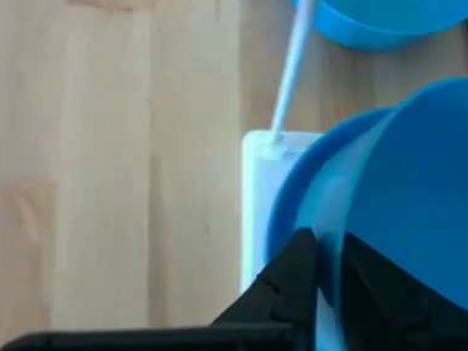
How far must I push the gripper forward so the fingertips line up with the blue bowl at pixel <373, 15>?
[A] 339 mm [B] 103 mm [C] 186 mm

B

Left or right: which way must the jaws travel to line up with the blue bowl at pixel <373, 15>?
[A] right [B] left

A

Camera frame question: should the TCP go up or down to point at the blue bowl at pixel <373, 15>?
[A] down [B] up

B

